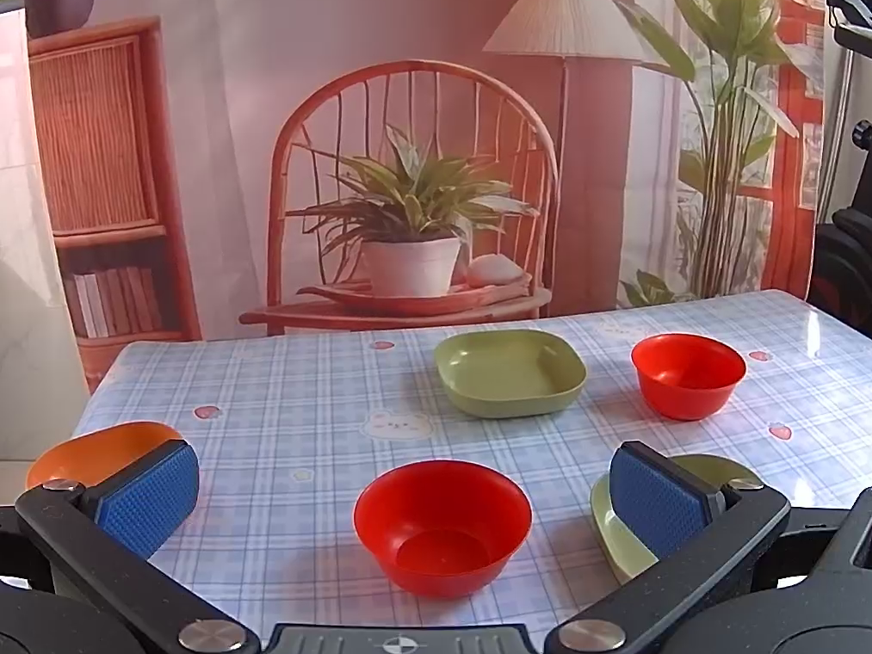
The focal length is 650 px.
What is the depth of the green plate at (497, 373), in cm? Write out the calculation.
Physical size ~ 15.0 cm
Edge pixels: (441, 378), (585, 366)
Apparent size = sqrt((585 - 441)**2 + (378 - 366)**2) = 144 px
Depth = focal length * physical size / apparent size = 650 * 15.0 / 144 = 67.7 cm
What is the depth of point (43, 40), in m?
0.750
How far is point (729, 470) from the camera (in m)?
0.453
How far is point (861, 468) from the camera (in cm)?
46.8
